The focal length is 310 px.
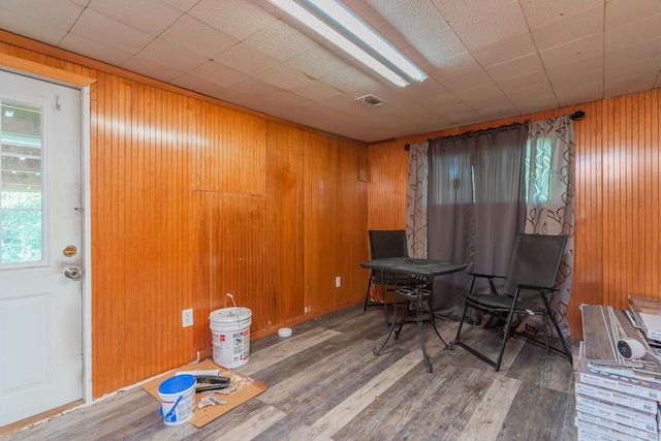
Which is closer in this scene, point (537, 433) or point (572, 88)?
point (537, 433)

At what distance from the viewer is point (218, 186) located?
9.27 ft

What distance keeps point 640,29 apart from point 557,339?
2.64 m

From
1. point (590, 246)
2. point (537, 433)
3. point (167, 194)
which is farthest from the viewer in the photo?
point (590, 246)

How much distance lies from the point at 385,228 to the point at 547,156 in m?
2.09

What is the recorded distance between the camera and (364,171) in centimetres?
459

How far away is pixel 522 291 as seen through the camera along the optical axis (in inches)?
121

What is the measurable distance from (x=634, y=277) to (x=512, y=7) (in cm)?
265

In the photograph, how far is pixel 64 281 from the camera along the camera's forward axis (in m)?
2.04

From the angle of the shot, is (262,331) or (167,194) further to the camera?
(262,331)

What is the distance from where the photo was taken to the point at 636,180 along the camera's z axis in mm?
2744

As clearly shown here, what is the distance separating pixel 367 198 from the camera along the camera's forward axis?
4.67 m

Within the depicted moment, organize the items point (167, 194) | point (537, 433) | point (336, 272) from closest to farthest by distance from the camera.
1. point (537, 433)
2. point (167, 194)
3. point (336, 272)

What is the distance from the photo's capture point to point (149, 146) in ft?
7.80

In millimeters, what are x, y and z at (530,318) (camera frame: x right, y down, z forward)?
(2070, 1016, 3182)

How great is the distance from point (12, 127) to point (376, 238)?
11.0 ft

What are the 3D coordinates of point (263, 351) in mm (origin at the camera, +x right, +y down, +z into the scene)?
(-614, 1210, 2834)

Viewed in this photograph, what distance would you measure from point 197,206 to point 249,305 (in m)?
1.11

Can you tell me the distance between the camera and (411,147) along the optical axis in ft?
13.6

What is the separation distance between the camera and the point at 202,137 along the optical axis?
2717mm

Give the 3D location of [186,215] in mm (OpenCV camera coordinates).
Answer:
(-1221, -44, 2604)

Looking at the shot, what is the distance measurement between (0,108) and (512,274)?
4088mm

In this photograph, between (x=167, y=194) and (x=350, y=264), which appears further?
(x=350, y=264)
